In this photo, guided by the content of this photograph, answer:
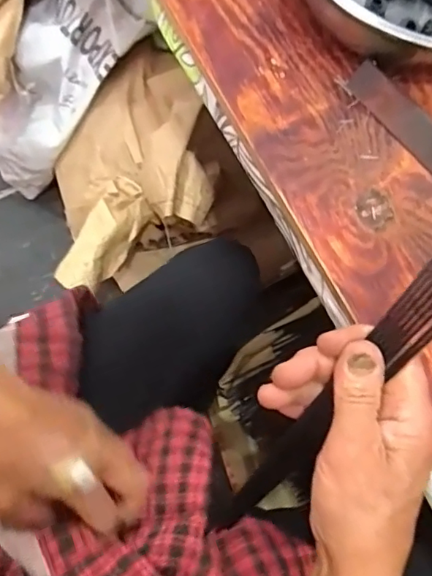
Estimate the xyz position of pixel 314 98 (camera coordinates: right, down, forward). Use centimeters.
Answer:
(8.1, -15.1, 44.3)

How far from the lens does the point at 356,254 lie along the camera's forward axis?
15.31 inches

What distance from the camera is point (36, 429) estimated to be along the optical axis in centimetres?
35.3

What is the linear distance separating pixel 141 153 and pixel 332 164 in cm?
49.2

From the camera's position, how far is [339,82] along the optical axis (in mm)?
447

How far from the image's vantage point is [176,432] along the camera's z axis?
1.438 feet

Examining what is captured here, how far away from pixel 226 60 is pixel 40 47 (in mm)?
695

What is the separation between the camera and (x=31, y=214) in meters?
1.298

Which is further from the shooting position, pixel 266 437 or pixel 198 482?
pixel 266 437

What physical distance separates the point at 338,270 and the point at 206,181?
0.383 metres

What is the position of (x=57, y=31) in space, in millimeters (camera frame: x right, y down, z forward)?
(-271, -438, 984)

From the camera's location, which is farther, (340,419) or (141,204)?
(141,204)

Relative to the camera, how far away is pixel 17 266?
1230 millimetres

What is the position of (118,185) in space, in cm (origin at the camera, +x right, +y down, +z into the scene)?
(-15.4, -16.2, 89.5)

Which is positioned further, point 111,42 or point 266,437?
point 266,437

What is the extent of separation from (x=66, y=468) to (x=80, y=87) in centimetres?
81.2

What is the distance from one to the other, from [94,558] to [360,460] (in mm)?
199

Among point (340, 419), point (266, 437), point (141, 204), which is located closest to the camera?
point (340, 419)

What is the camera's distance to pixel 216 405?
109.9 centimetres

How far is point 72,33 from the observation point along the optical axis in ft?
3.194

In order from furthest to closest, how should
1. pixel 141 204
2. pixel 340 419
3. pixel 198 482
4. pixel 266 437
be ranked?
pixel 266 437
pixel 141 204
pixel 198 482
pixel 340 419

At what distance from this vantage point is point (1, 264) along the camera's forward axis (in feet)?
4.069

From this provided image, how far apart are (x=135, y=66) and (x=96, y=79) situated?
0.070 m
